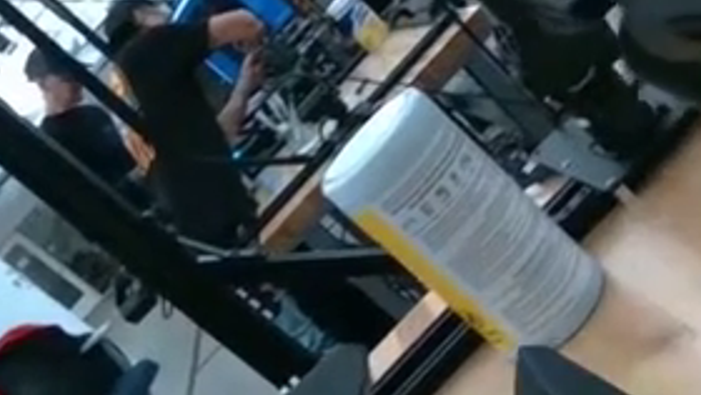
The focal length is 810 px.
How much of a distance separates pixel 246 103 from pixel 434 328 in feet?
6.298

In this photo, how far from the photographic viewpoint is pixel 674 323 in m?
0.528

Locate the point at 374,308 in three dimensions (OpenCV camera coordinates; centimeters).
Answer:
(6.3, 29.2, 211.2)

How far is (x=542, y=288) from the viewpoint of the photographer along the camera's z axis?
0.602 meters

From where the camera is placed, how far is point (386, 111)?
621 mm

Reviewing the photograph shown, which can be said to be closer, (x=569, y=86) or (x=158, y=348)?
(x=569, y=86)

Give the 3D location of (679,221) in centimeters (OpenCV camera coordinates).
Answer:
(25.1, 1.8, 61.1)

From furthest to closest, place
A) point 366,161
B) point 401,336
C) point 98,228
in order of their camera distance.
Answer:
point 401,336 → point 98,228 → point 366,161

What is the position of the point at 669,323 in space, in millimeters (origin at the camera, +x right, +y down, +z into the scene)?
(214, 85, 532)

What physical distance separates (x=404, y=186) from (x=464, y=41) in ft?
4.737

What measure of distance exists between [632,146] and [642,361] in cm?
24.3

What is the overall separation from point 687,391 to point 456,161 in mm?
218

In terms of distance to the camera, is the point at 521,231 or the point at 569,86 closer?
the point at 521,231

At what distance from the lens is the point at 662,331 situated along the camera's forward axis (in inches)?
20.99

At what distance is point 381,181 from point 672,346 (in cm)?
22.5

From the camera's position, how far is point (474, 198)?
58.5 cm

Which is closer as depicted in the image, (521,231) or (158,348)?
(521,231)

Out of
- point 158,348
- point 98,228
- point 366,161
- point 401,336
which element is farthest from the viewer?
point 158,348

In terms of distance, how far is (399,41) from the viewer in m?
2.503

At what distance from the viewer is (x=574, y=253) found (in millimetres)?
619

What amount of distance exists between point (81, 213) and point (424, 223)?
0.283m

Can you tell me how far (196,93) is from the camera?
7.712 ft

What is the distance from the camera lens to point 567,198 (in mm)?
752
